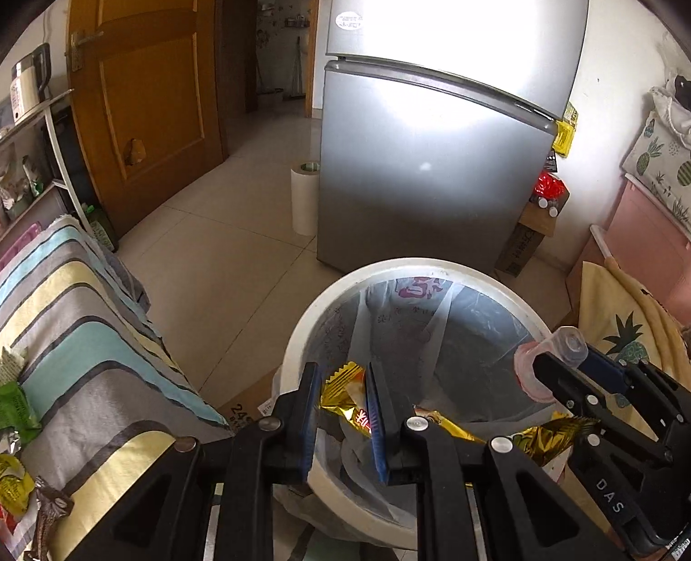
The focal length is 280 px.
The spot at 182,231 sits 99.1 cm from the camera.
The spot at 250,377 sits 63.6 cm from the camera.
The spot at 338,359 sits 26.2 cm from the camera.
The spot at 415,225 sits 63.6 cm from the camera.
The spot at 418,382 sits 35.2 cm from the camera.
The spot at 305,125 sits 203.3 cm from the camera.
